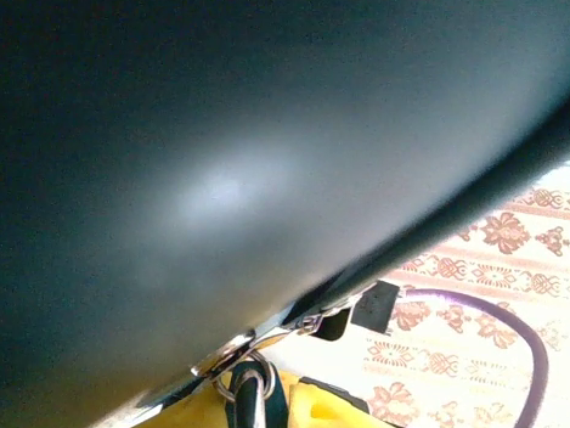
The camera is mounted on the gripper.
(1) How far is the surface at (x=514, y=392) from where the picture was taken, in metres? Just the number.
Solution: 0.66
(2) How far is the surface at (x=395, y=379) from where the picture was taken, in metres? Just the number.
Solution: 0.66
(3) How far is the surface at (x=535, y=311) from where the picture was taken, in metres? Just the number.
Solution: 0.70
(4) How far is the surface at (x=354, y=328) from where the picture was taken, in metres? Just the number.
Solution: 0.21
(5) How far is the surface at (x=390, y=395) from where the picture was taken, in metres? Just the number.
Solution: 0.65
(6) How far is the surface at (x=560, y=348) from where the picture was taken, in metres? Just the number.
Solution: 0.68
